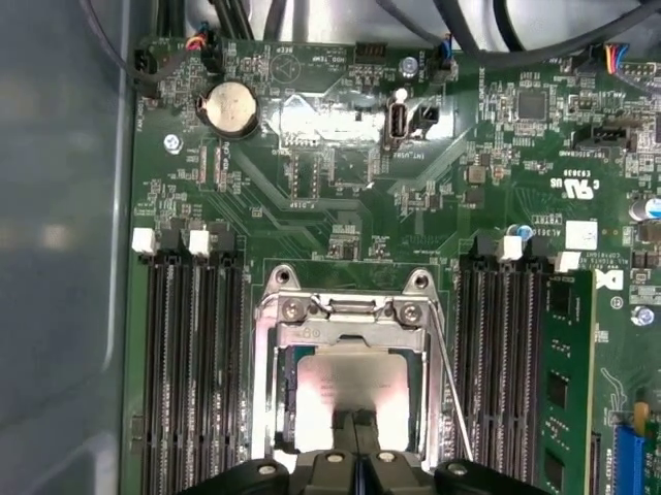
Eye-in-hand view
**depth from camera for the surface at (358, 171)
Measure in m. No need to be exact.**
0.17 meters

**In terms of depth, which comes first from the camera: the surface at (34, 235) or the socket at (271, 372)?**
the surface at (34, 235)

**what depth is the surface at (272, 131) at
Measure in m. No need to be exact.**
0.17 meters

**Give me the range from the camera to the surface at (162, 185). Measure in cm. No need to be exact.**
17 centimeters

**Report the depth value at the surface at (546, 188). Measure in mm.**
170 millimeters

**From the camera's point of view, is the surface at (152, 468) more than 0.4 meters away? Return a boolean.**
false

